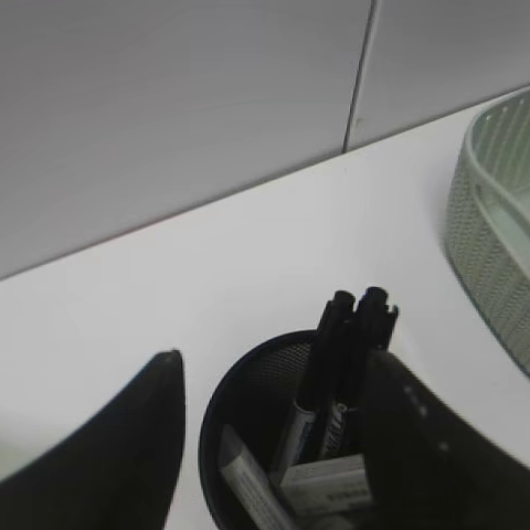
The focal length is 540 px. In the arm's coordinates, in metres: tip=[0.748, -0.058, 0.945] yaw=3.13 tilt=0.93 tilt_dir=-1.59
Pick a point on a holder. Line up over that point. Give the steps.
Holder: at (240, 410)
Spot straight below the gripper: (267, 475)
Error right in the picture: about -0.010 m
Error up in the picture: about 0.020 m
Picture right, in the arm's axes = (cos(yaw), sin(yaw)) = (cos(3.13), sin(3.13)) = (-1.000, 0.012)
Picture up, in the arm's axes = (-sin(yaw), cos(yaw)) = (-0.012, -1.000)
Move = error right * picture right + error up * picture up = -0.010 * (-1.000, 0.012) + 0.020 * (-0.012, -1.000) = (0.010, -0.020) m
Target = tip + move = (0.748, -0.058) + (0.010, -0.020) = (0.758, -0.078) m
Length of the move = sqrt(0.010^2 + (-0.020)^2) = 0.022 m
Lined up to begin with (within 0.02 m)? 0.022 >= 0.02, so no
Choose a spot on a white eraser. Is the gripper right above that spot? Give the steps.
White eraser: at (324, 480)
Spot straight below the gripper: (267, 475)
Error right in the picture: about 0.019 m
Error up in the picture: about -0.002 m
Picture right, in the arm's axes = (cos(yaw), sin(yaw)) = (cos(3.13), sin(3.13)) = (-1.000, 0.012)
Picture up, in the arm's axes = (-sin(yaw), cos(yaw)) = (-0.012, -1.000)
Move = error right * picture right + error up * picture up = 0.019 * (-1.000, 0.012) + (-0.002) * (-0.012, -1.000) = (-0.019, 0.002) m
Target = tip + move = (0.748, -0.058) + (-0.019, 0.002) = (0.729, -0.056) m
Length of the move = sqrt((-0.019)^2 + 0.002^2) = 0.019 m
Lined up (within 0.02 m)? 0.019 < 0.02, so yes
